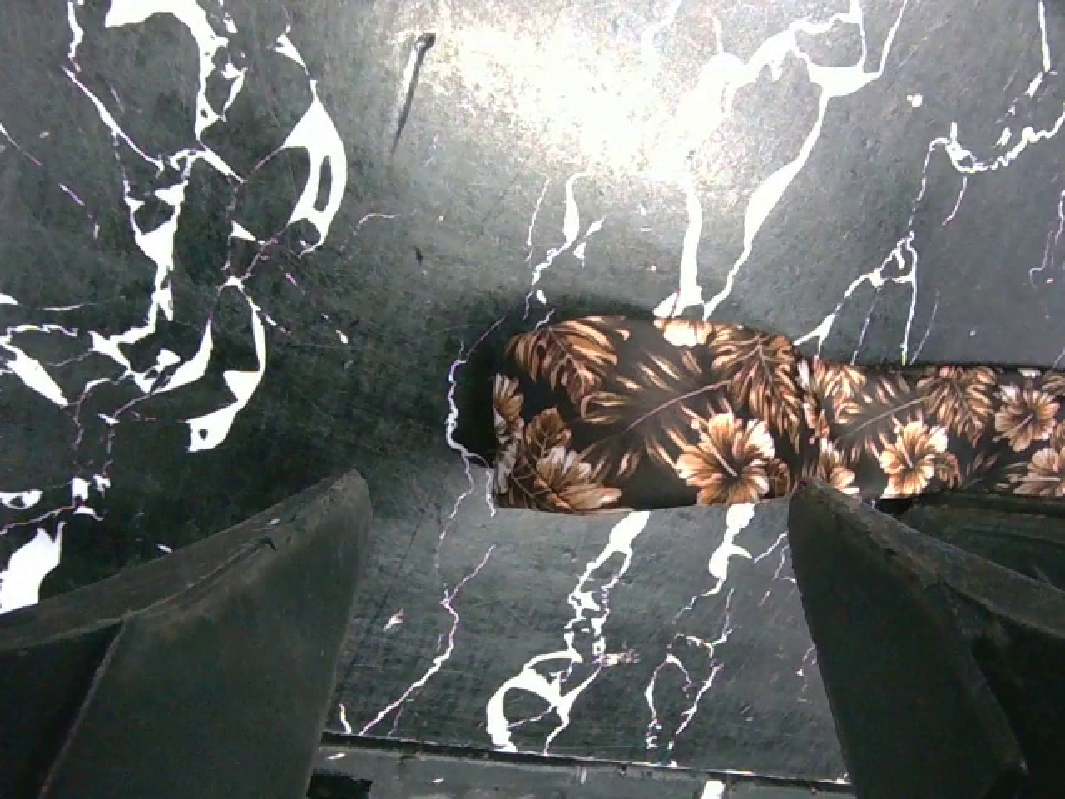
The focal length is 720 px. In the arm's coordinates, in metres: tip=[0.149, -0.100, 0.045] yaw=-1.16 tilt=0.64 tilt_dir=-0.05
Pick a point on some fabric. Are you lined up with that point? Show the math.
Fabric: at (656, 411)
Where the gripper would land if lowered vertically: (576, 491)
Offset right in the picture ~ 0.016 m
Offset up in the picture ~ 0.018 m
Picture right, in the arm's axes = (cos(yaw), sin(yaw)) = (cos(-1.16), sin(-1.16)) = (0.399, -0.917)
Picture up, in the arm's axes = (-sin(yaw), cos(yaw)) = (0.917, 0.399)
Move = offset right * picture right + offset up * picture up = 0.016 * (0.399, -0.917) + 0.018 * (0.917, 0.399) = (0.023, -0.007) m
Goal = tip + move = (0.149, -0.100) + (0.023, -0.007) = (0.172, -0.107) m
Distance to move = sqrt(0.023**2 + (-0.007)**2) = 0.024 m
Lined up (within 0.02 m)? 0.024 >= 0.02, so no
